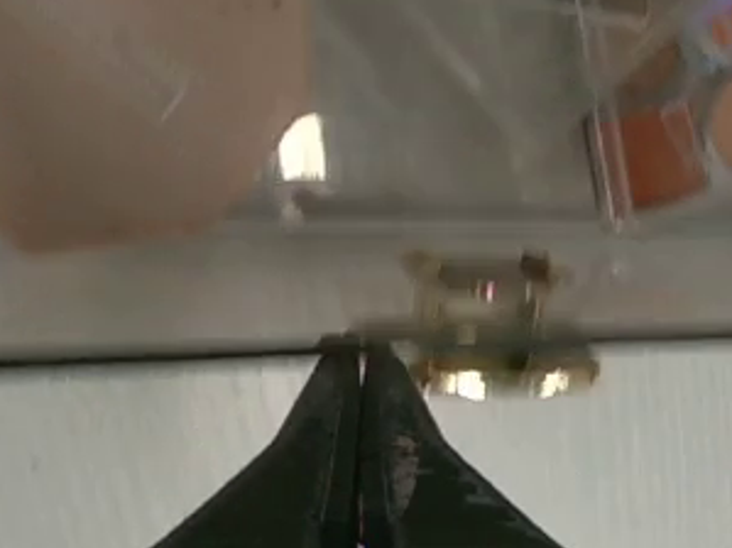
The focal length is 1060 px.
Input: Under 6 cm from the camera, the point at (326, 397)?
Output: no
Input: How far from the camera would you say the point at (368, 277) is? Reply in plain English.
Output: Somewhere near 20.2 cm.
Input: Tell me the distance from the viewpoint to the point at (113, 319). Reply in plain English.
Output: Depth: 18.9 cm.
